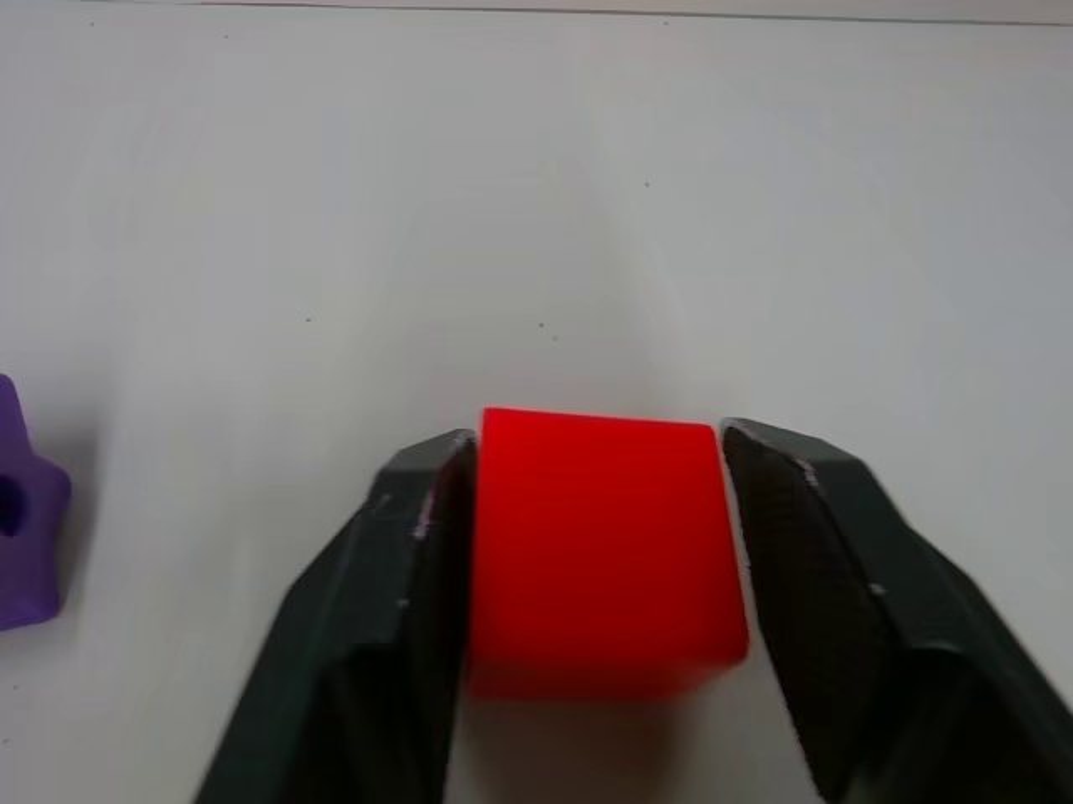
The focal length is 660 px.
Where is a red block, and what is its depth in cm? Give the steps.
Location: (606, 553)
Endpoints: (472, 553), (737, 565)
Apparent size = sqrt((737 - 472)^2 + (565 - 553)^2) = 265 px
True size ≈ 3.3 cm
Depth = focal length * true size / apparent size = 660 * 3.3 / 265 = 8.2 cm
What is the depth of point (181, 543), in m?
0.103
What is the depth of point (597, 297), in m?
0.138
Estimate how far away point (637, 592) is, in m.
0.079
